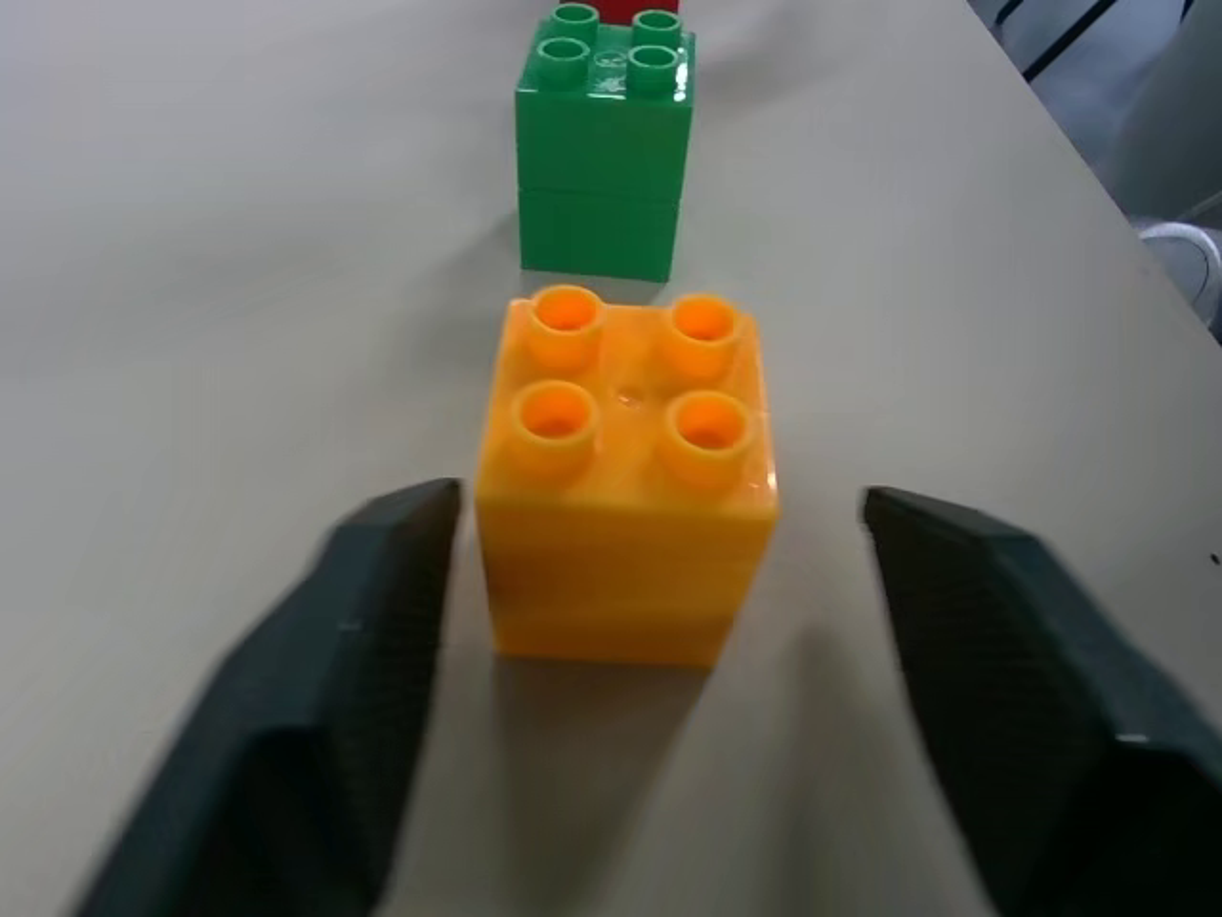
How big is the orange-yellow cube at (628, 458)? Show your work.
Real size: about 4.7 cm
Endpoints: (615, 662), (638, 307)
Size in pixels = sqrt((638 - 615)^2 + (662 - 307)^2) = 356 px
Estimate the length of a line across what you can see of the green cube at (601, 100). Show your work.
Real size: about 3.1 cm
Endpoints: (516, 93), (692, 109)
Size in pixels = sqrt((692 - 516)^2 + (109 - 93)^2) = 177 px
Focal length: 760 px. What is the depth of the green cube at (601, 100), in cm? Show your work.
Distance = focal length * real size / size in pixels = 760 * 3.1 / 177 = 13.3 cm
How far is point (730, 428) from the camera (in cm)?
8.4
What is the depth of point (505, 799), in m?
0.09
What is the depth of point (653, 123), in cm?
13.4
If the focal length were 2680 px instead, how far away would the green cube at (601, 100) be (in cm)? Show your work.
Distance = focal length * real size / size in pixels = 2680 * 3.1 / 177 = 46.9 cm
